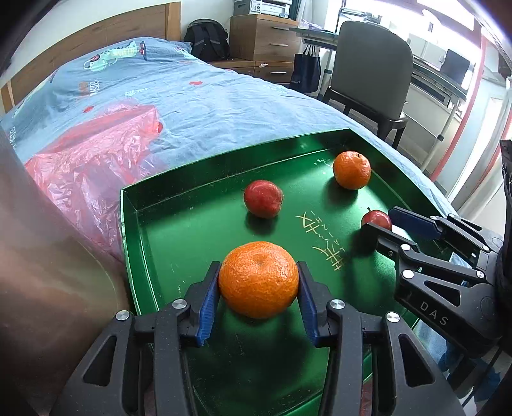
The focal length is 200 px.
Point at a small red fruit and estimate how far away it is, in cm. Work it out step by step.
Position in the image: (262, 195)
Edges: (244, 193), (281, 203)
Span in pixels = √((281 − 244)² + (203 − 193)²) = 38 px
Real span ≈ 3.2 cm
Depth = focal length × real span / span in pixels = 200 × 3.2 / 38 = 16.8 cm
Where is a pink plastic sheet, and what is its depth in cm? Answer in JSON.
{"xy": [102, 155], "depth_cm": 16.7}
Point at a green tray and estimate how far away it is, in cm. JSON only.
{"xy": [184, 217], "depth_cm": 17.3}
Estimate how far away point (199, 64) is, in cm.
68.9
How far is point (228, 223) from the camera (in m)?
0.173
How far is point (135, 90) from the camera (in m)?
0.442
